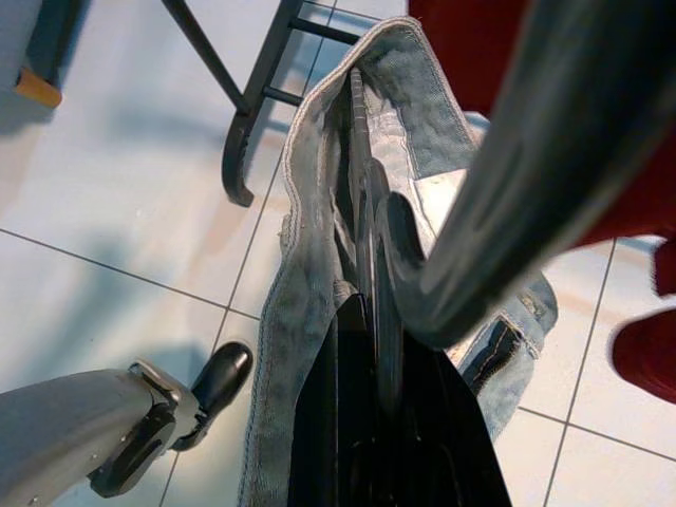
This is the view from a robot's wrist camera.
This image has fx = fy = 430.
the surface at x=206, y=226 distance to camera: 27.7 in
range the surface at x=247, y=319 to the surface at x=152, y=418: 12.3 in
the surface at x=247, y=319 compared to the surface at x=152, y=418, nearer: the surface at x=152, y=418
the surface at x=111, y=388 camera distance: 13.6 in
